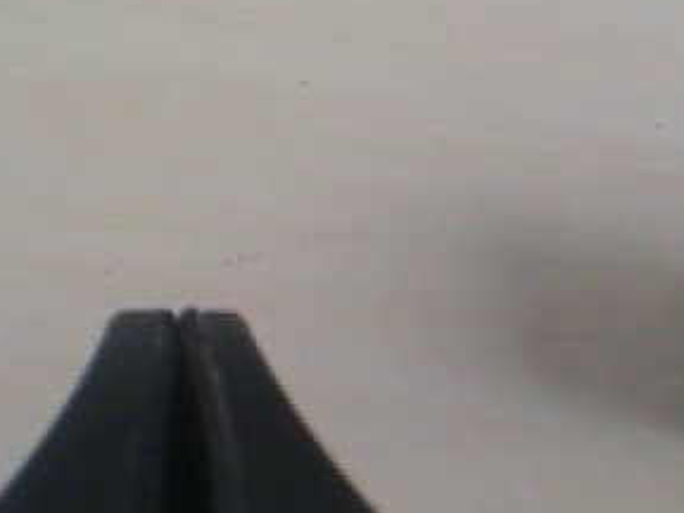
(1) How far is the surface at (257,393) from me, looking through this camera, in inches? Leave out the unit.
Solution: 4.0
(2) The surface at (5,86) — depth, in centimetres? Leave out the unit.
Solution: 42.9
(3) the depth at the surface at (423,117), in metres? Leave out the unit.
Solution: 0.452
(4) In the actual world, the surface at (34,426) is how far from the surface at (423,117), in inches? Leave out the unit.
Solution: 7.9
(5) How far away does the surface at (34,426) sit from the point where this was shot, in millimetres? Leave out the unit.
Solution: 319
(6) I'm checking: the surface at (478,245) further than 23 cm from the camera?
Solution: Yes.
